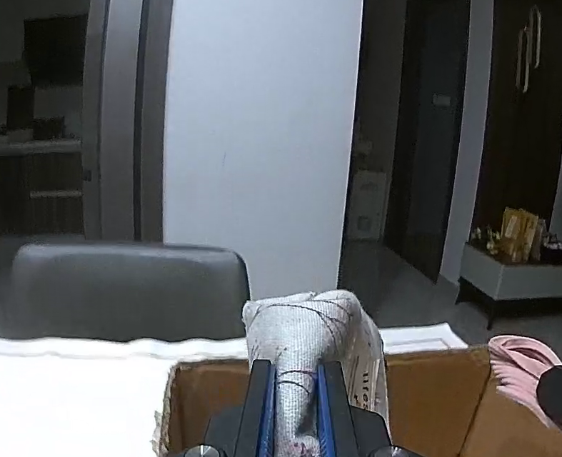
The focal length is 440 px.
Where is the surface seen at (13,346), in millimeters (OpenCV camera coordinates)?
(-367, 153, 503)

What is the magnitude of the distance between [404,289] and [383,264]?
1.573 ft

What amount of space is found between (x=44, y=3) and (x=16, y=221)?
1.75m

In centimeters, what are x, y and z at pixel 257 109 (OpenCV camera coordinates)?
(-7.3, -36.7, 132.0)

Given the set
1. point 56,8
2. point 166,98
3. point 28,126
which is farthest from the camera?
point 28,126

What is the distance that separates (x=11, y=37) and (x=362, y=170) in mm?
3180

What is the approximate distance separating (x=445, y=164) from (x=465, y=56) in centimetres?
75.5

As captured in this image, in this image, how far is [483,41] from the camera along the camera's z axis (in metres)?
2.28

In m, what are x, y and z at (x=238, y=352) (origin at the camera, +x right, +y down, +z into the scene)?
(-0.056, 0.161, 0.556)

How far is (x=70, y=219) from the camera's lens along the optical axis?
3.10 meters

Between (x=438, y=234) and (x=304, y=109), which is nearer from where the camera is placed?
(x=304, y=109)

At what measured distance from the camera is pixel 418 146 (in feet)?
10.54

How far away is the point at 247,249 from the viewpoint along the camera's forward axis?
143.4cm

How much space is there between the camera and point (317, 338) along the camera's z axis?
124 mm

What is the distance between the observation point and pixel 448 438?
30.7 cm

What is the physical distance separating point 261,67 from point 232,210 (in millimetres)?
458

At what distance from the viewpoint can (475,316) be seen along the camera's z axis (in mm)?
2384

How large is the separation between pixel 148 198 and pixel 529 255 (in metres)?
2.04

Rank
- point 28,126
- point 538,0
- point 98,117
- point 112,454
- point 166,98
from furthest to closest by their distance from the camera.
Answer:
point 28,126
point 538,0
point 98,117
point 166,98
point 112,454

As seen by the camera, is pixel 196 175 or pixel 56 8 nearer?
pixel 196 175

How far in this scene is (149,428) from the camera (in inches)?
15.54

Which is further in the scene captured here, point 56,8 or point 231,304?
point 56,8

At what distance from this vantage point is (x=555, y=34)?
2201 millimetres
